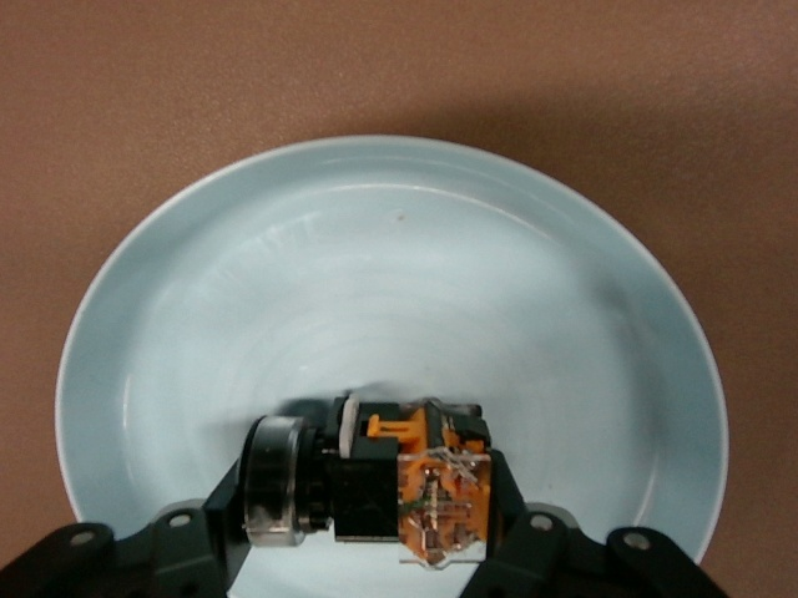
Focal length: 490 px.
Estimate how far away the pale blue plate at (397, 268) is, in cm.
12.7
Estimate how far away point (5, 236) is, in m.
0.144
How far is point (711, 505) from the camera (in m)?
0.132
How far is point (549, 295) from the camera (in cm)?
13.5
